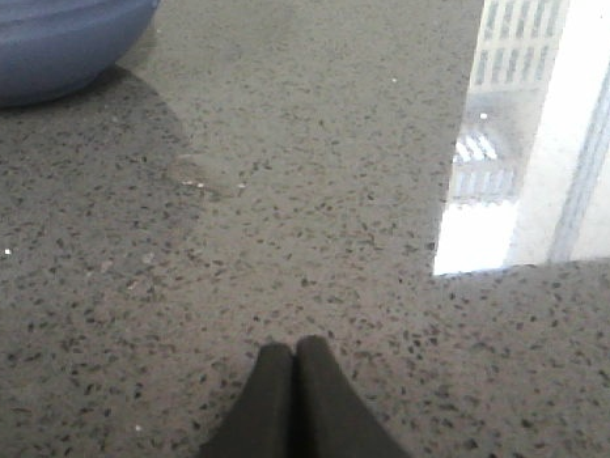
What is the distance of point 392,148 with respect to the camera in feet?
0.802

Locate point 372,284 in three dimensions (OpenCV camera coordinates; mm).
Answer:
(19, 16, 185)

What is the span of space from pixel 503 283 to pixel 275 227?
71mm

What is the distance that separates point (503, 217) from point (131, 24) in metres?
0.157

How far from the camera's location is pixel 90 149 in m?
0.239

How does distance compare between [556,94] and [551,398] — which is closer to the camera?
[551,398]

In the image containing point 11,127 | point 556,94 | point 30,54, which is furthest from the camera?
point 556,94

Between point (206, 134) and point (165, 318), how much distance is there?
0.323 ft

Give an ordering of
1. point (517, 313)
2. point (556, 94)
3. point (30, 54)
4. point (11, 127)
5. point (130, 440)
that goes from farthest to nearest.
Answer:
point (556, 94), point (11, 127), point (30, 54), point (517, 313), point (130, 440)

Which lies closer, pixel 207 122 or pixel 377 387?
pixel 377 387

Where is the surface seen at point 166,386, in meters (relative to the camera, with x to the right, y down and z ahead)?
(-0.034, 0.038, 0.156)

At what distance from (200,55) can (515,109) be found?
0.486 feet

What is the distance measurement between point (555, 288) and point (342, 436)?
124mm

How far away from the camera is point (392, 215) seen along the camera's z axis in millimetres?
212

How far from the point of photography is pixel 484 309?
7.03 inches

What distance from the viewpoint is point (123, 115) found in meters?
0.260

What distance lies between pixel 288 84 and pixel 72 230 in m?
0.126

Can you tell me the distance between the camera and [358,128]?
25.6 cm

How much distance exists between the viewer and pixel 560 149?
0.808ft

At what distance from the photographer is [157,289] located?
7.17 inches

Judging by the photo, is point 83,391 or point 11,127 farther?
point 11,127

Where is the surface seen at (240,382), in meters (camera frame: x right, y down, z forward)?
(-0.016, 0.038, 0.158)

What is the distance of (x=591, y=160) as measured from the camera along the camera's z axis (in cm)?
24.1
